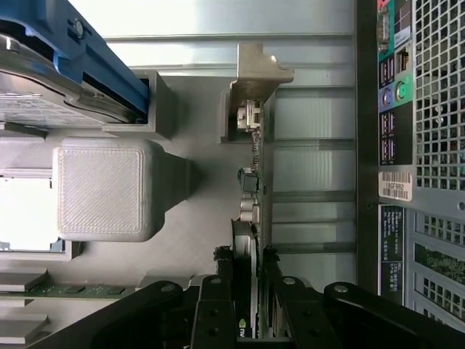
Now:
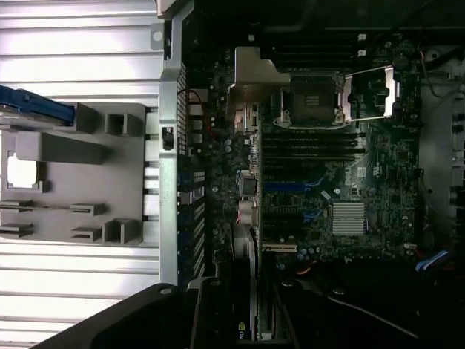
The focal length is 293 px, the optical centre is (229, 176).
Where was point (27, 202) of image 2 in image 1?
[38, 278]
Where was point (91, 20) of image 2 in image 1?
out of view
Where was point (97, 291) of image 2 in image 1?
out of view
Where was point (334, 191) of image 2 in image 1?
out of view
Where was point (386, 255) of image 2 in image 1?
out of view
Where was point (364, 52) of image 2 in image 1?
out of view
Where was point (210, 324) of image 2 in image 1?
on the gripper
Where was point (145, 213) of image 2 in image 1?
hidden
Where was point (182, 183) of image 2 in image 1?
out of view
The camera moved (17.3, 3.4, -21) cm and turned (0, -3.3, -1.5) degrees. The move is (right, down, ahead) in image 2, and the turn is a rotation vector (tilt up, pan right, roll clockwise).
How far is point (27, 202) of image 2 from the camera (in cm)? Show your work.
In image 1: (38, 278)
Lens distortion: small
Corrected for the turn = (38, 278) rotated by (0, 3.3, 1.5) degrees = (59, 270)
Parallax in y = 270 - 202 = 68 px
Pixels from centre = 270 - 176 = 94 px
Depth = (focal length * move down - pixels from centre * move ahead) / parallax = (293 * 3.4 - 94 * (-21)) / 68 = (996.2 - (-1974)) / 68 = 2970.2 / 68 = 43.7 cm
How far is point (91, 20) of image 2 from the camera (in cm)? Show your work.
In image 1: out of view, so can't triangulate
Depth ~ 42.9 cm
